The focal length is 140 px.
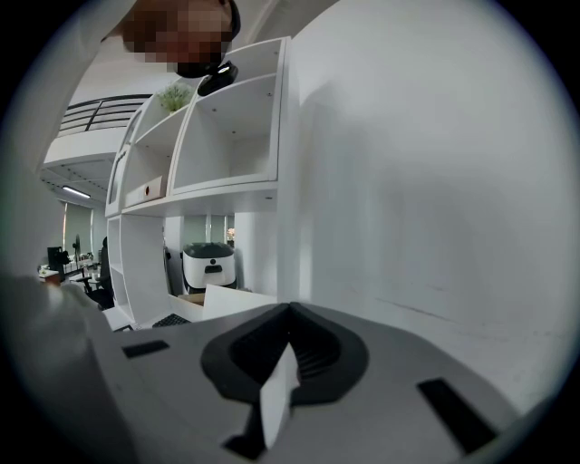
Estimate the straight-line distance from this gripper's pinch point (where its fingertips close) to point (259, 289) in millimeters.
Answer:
1099

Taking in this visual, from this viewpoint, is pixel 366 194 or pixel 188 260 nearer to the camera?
pixel 366 194

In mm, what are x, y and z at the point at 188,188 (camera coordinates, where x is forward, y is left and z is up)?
(256, 229, 98)

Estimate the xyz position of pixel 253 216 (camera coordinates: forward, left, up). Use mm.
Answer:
(1156, 322, 144)

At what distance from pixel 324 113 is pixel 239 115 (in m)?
0.323

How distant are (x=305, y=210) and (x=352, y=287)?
315mm

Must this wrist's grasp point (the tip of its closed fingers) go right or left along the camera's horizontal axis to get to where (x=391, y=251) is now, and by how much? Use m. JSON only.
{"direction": "right", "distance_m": 0.228}

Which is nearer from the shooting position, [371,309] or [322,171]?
[371,309]

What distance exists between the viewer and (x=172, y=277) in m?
1.396

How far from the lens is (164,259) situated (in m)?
1.337

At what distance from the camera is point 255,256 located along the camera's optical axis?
1.161 meters

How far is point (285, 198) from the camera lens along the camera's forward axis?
0.218 meters

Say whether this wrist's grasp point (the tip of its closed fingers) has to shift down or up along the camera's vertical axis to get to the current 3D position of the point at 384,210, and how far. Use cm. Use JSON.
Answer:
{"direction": "up", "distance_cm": 10.3}

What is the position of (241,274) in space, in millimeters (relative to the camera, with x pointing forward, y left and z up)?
(1469, 556, -473)

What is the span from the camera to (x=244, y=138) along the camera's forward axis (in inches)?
18.82

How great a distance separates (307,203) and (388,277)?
14.24 inches

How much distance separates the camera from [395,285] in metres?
0.241

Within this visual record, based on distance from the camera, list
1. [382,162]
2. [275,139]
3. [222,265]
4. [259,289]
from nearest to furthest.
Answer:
[275,139] < [382,162] < [259,289] < [222,265]

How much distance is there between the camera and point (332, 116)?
0.399m

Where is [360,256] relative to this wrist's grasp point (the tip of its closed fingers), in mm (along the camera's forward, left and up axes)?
(217, -185, -7)

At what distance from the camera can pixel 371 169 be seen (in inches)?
11.79

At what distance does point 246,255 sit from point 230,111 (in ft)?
4.179

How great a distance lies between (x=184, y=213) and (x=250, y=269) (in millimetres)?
953

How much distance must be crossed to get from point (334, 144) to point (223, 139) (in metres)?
0.407

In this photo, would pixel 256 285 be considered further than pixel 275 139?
Yes

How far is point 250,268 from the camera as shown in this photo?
1.302 m

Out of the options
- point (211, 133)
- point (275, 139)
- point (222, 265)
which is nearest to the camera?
point (275, 139)
